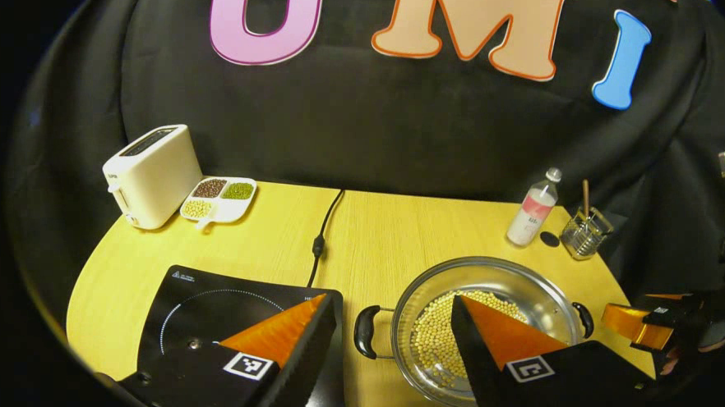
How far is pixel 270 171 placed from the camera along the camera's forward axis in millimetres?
599

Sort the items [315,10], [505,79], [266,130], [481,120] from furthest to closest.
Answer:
[266,130], [481,120], [505,79], [315,10]

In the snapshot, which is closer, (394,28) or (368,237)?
(394,28)

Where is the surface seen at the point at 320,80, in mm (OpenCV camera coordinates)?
(-86, -258, 440)

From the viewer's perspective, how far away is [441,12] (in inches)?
12.45

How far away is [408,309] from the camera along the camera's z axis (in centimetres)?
27.8

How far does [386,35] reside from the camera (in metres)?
0.362

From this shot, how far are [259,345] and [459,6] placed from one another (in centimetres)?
53.1

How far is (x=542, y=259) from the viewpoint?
430mm

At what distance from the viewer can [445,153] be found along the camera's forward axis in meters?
0.530

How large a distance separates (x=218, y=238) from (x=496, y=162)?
61.1cm

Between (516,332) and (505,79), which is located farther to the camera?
(505,79)

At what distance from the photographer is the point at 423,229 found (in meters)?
0.513

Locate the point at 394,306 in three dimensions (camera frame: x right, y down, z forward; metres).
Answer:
(0.042, 0.173, 0.359)

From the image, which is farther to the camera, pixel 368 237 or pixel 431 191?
pixel 431 191

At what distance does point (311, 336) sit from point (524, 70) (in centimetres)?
54.8

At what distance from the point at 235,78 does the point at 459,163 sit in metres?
0.528

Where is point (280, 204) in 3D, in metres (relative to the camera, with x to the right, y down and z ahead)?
(-0.176, 0.004, 0.546)

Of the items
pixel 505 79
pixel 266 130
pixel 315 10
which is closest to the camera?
pixel 315 10

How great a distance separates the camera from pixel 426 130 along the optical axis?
49.6 cm

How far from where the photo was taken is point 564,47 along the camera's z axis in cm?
30.9

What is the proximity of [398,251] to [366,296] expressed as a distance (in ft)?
0.395

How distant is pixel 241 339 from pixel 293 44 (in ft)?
1.642
